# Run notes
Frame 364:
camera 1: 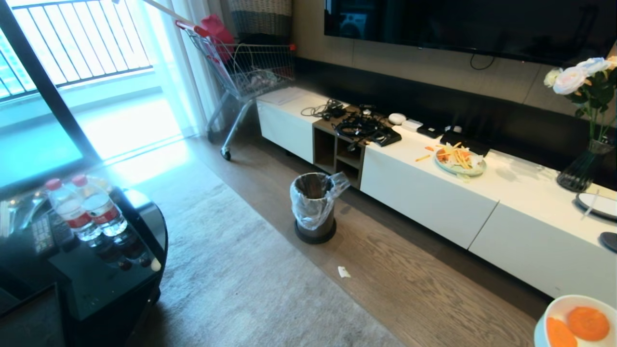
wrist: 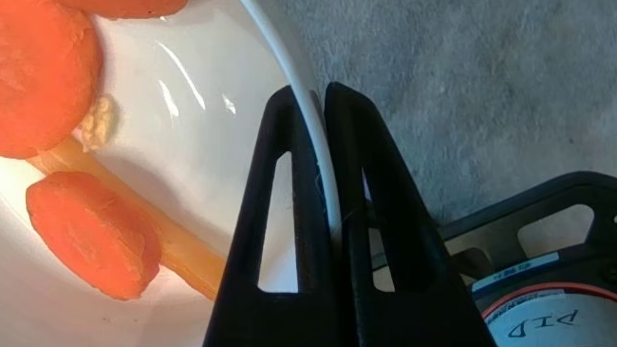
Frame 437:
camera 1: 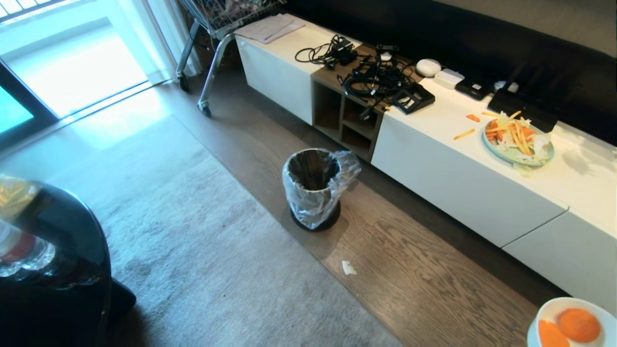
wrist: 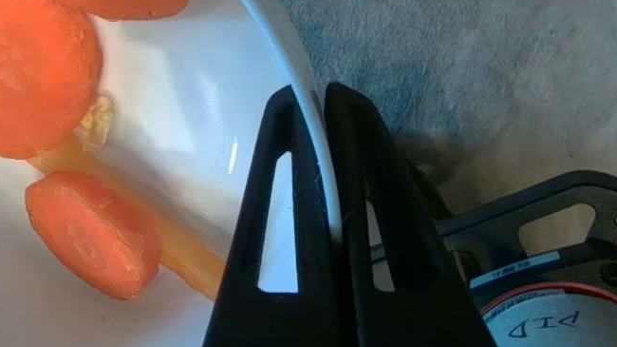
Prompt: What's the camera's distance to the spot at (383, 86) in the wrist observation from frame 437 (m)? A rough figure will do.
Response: 0.75 meters

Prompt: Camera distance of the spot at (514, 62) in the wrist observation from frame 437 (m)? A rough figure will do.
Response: 0.73 meters

